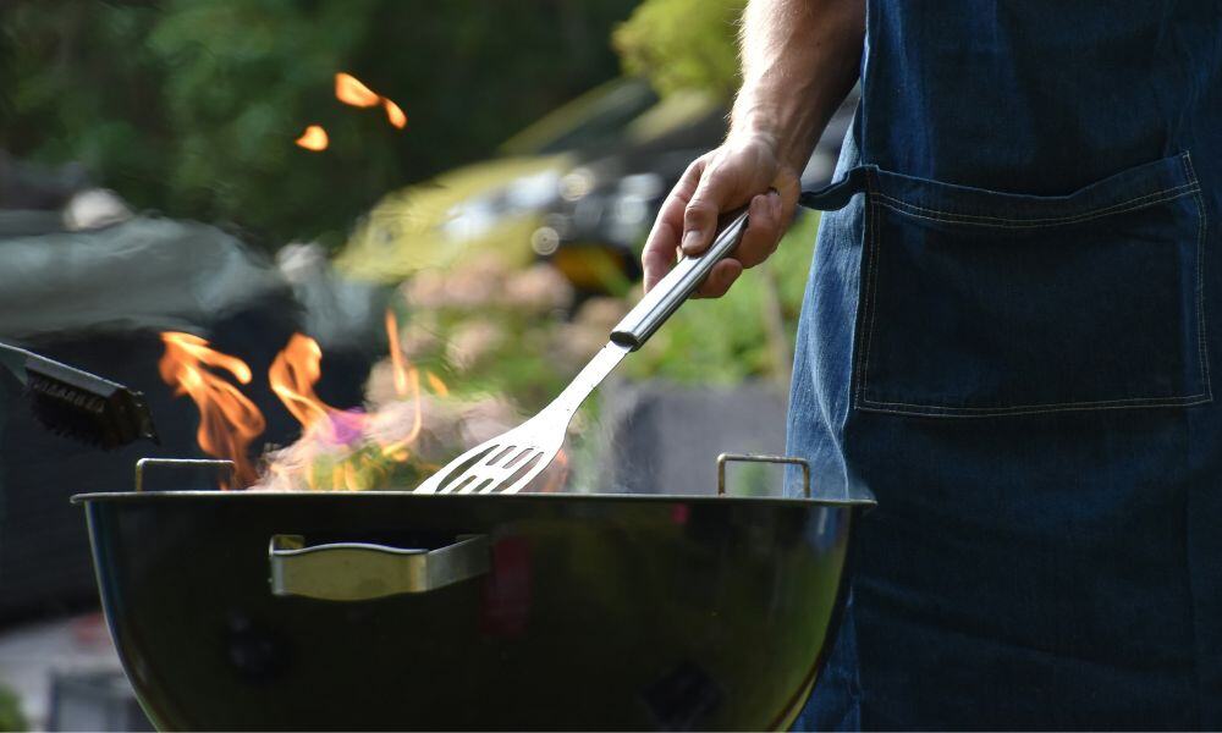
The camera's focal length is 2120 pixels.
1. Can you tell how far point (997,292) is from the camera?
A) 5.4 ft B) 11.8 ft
A
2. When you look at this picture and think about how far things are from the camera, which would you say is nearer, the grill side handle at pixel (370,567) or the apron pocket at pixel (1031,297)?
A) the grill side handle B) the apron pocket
A
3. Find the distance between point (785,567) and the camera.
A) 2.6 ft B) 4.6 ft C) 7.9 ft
B
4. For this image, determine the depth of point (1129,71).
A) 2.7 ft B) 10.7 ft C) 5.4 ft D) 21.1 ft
C
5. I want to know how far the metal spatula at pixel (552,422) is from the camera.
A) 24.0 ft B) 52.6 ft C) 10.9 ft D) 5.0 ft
D
